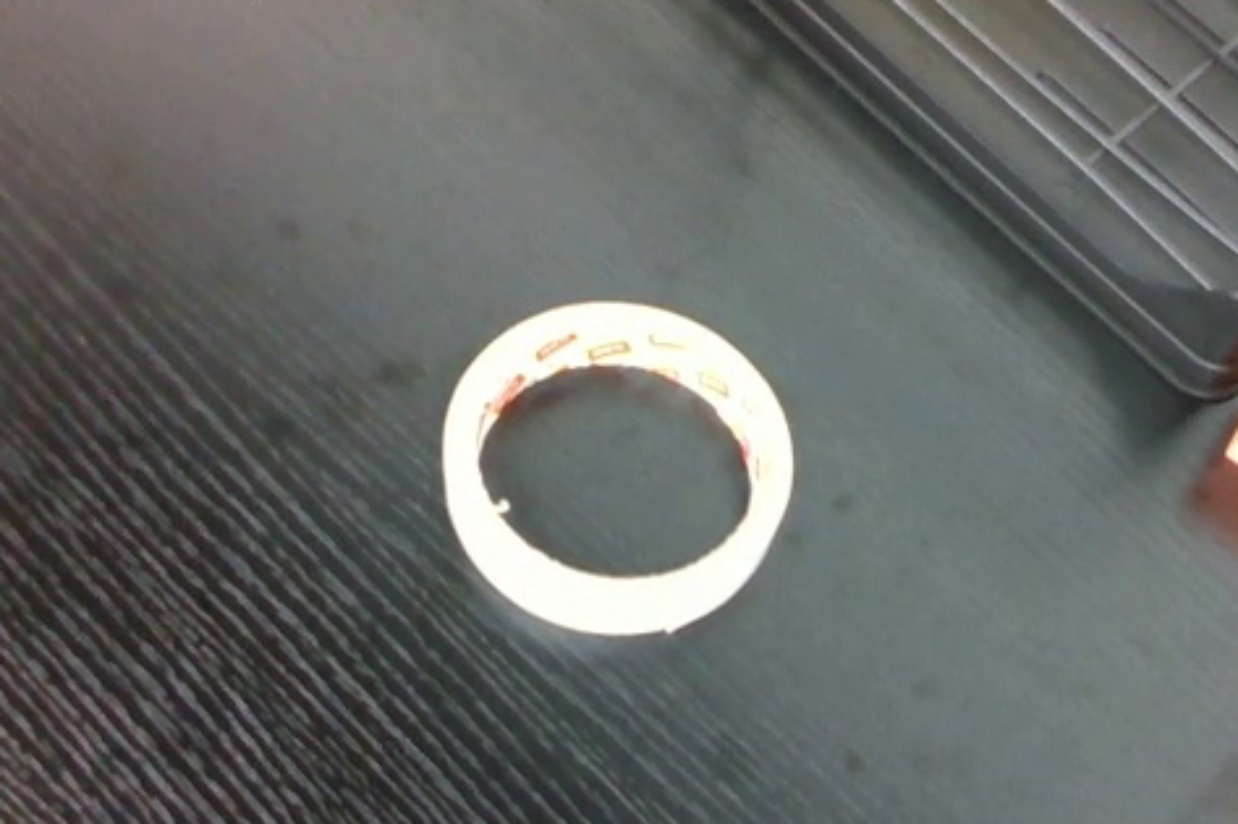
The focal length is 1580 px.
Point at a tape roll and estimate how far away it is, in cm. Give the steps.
Location: (619, 466)
Edges: (446, 469), (791, 469)
Size in pixels = 791 − 446 = 345 px
Actual size ≈ 9.4 cm
Depth = focal length × actual size / size in pixels = 1580 × 9.4 / 345 = 43.0 cm
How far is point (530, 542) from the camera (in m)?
0.43
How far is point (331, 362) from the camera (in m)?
0.44
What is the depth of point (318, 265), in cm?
45.1
